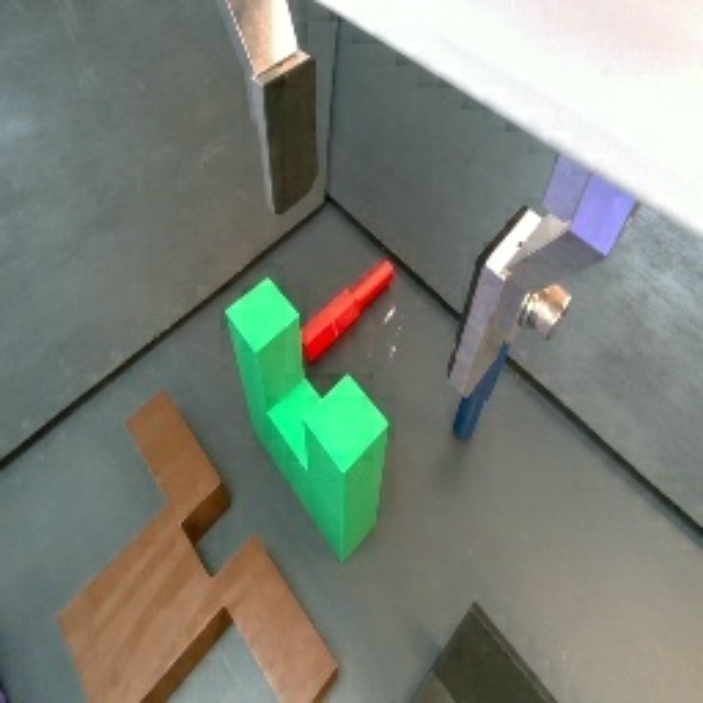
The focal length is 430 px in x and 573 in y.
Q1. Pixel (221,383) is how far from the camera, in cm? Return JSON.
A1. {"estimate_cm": 34.0}

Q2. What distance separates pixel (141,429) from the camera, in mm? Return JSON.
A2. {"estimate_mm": 286}

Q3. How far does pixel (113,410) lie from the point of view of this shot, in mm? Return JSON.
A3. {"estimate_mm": 327}

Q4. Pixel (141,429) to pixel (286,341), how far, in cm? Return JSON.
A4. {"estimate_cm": 11.9}

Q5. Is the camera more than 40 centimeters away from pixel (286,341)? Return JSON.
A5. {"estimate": false}

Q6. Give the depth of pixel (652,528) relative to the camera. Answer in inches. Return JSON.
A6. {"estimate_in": 11.3}

